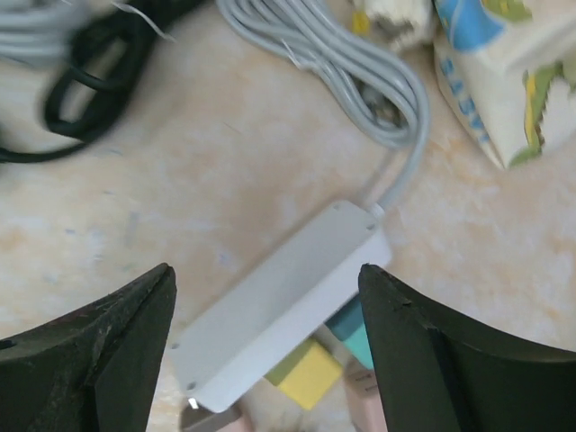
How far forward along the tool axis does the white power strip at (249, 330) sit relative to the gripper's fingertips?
21 millimeters
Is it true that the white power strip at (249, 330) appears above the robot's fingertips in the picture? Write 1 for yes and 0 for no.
0
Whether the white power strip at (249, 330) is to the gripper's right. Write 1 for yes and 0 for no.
0
